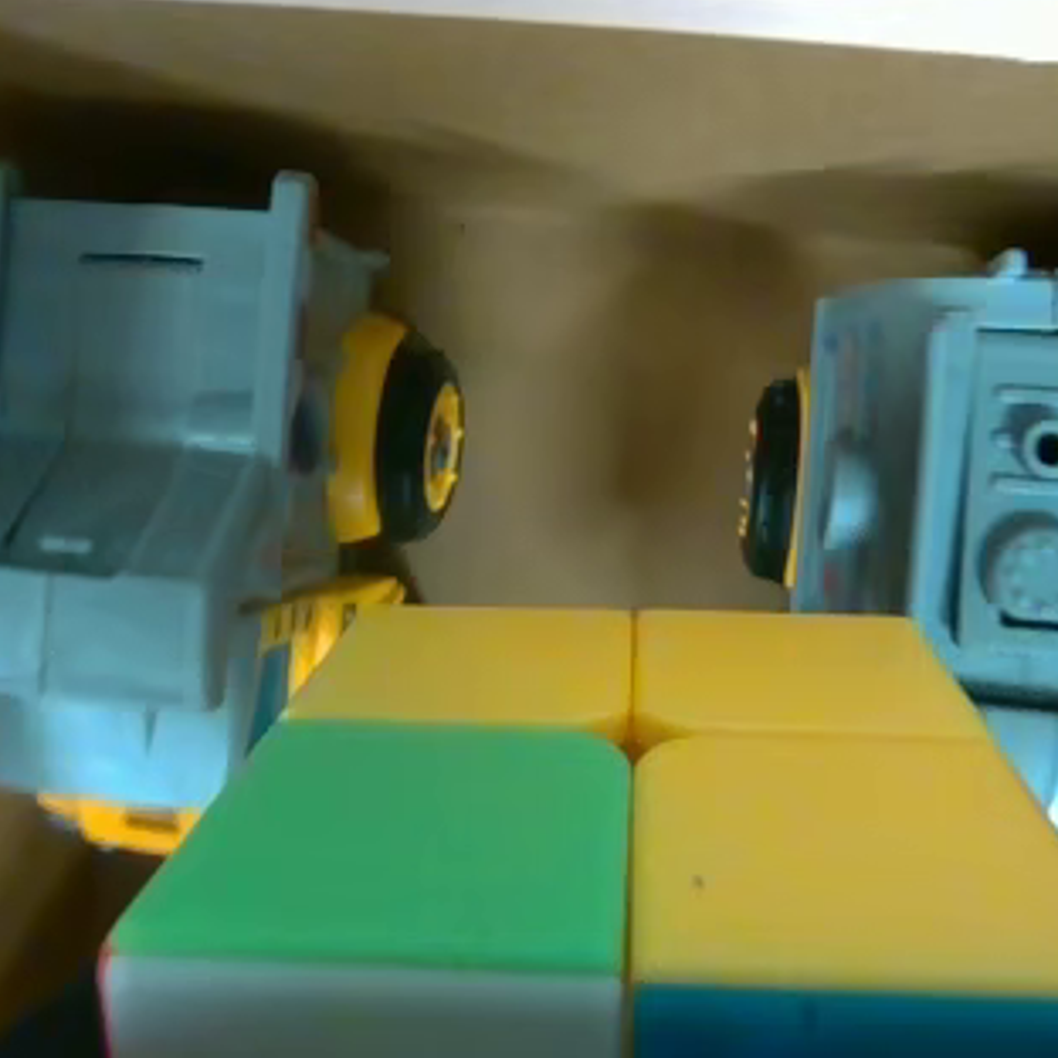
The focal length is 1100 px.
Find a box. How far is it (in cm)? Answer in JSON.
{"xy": [642, 144], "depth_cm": 15.1}
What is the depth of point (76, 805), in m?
0.156
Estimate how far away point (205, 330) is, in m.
0.143
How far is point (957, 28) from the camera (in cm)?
10.5
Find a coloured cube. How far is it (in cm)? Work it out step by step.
Position in the image: (378, 924)
Edge pixels: (144, 893), (625, 893)
Span in pixels = 625 − 144 = 481 px
Real span ≈ 2.7 cm
Depth = focal length × real span / span in pixels = 1100 × 2.7 / 481 = 6.2 cm
